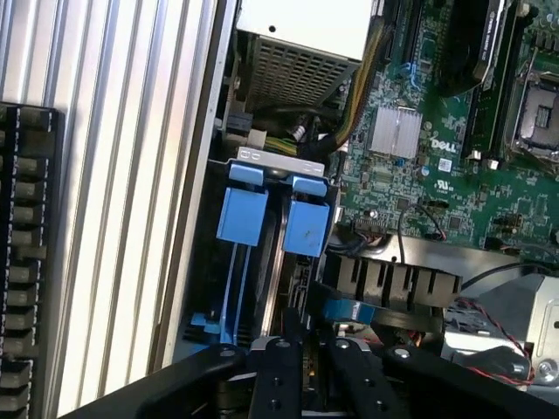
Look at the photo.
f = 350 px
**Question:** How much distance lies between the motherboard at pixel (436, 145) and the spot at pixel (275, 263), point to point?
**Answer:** 0.233 meters

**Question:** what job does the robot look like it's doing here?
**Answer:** it seems to be working on the parts inside an opened dell computer.

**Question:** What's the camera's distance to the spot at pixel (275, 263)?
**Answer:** 0.184 meters

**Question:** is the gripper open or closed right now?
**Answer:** looks closed or nearly closed

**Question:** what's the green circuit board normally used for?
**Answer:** connecting a computer's components

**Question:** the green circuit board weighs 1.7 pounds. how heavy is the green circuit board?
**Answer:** the green circuit board weighs 1.7 pounds.

